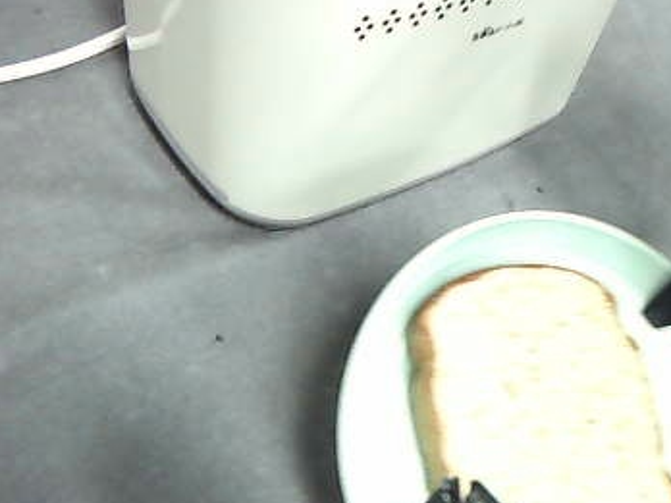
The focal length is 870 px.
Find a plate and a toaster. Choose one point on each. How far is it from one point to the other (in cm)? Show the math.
Plate: pixel (367, 450), depth ≈ 38.7 cm
Toaster: pixel (373, 43), depth ≈ 36.8 cm
Difference across the image ≈ 17.4 cm
Depth difference = 38.7 - 36.8 = 1.9 cm
Distance = √(difference across the image² + depth difference²) = √(17.4² + 1.9²) = 17.5 cm
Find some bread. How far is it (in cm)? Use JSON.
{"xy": [544, 411], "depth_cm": 40.4}
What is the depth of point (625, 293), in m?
0.45
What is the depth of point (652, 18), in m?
0.65
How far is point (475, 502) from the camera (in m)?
0.12
